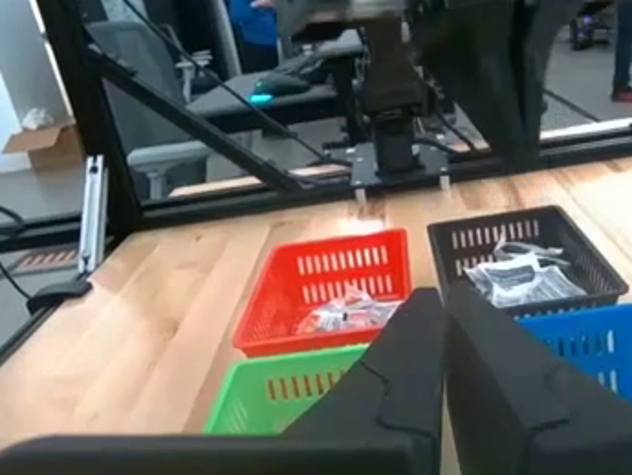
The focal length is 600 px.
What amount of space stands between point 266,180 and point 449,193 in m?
0.24

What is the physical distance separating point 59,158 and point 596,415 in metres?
5.39

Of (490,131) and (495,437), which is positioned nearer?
(495,437)

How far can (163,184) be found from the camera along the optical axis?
1304 mm

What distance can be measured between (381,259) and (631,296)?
0.20 metres

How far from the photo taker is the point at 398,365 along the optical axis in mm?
72

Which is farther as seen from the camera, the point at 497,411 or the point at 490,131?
the point at 490,131

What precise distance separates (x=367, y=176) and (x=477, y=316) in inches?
26.30

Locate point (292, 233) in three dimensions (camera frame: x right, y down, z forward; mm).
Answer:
(-24, -5, 689)

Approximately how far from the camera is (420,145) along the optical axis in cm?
77.5

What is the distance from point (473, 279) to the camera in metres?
0.43

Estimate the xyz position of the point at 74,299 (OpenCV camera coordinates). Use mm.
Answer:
(-242, 62, 640)

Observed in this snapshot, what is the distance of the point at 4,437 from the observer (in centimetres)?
44.0

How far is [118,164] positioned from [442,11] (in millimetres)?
603

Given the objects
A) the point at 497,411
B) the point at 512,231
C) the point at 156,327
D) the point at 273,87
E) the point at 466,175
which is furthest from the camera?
the point at 273,87

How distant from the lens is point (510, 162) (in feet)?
0.85

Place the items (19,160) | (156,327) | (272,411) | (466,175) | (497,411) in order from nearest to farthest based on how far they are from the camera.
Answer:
(497,411) → (272,411) → (156,327) → (466,175) → (19,160)

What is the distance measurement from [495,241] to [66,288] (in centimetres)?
43.2

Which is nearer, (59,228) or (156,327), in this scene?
(156,327)

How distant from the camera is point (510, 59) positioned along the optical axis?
0.25 metres

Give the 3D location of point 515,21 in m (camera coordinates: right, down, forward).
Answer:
(0.087, -0.094, 0.245)

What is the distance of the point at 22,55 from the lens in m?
4.98

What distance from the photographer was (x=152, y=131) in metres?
1.52
